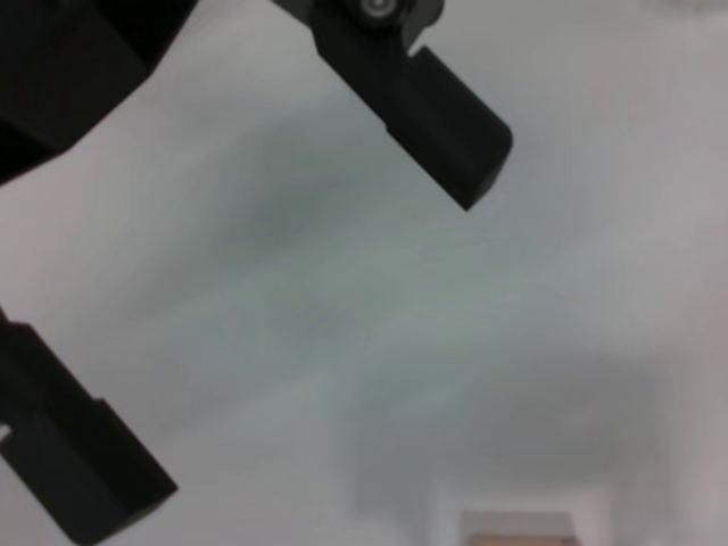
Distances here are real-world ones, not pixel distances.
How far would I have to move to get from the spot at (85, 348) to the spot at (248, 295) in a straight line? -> 5.8 cm.
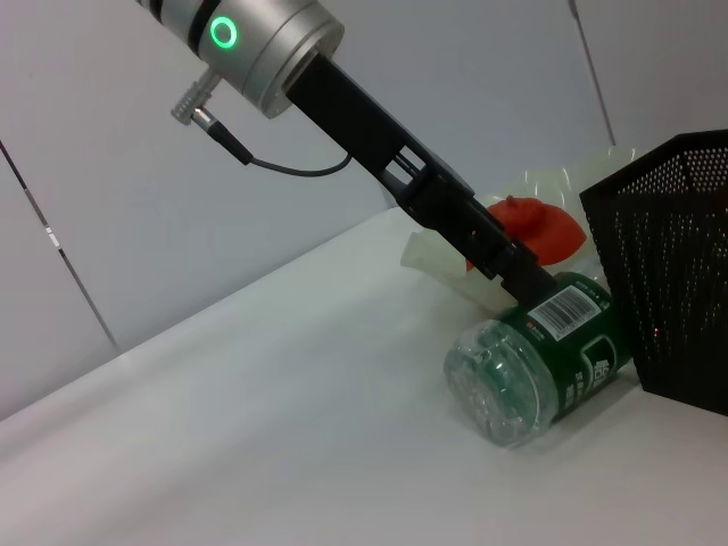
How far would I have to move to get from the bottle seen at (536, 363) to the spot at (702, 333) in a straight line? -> 7.1 cm.
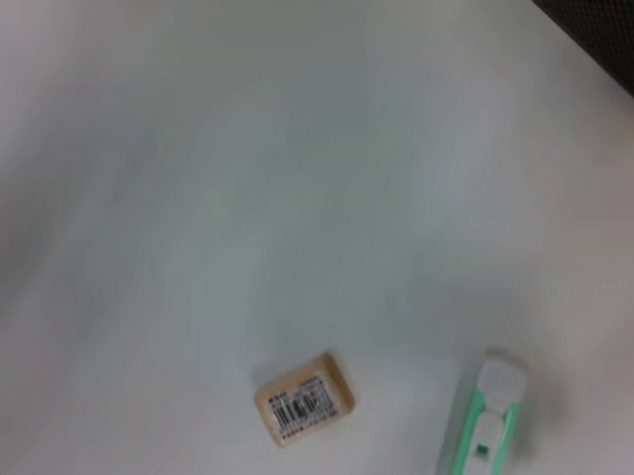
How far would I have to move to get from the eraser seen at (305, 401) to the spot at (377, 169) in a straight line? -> 9.0 cm.
